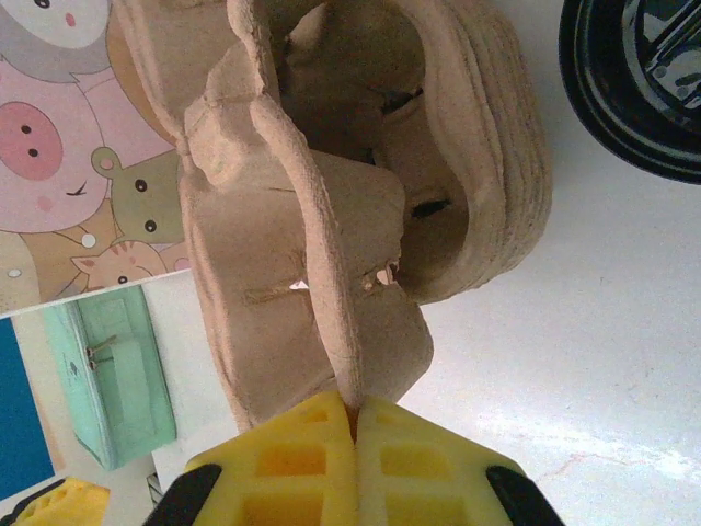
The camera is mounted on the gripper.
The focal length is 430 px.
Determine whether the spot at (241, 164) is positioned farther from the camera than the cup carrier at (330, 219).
yes
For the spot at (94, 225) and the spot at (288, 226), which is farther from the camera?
the spot at (94, 225)
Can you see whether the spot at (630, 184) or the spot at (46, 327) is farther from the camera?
the spot at (46, 327)
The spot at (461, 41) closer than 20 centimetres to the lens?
yes
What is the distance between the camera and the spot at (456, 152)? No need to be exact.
around 12 centimetres
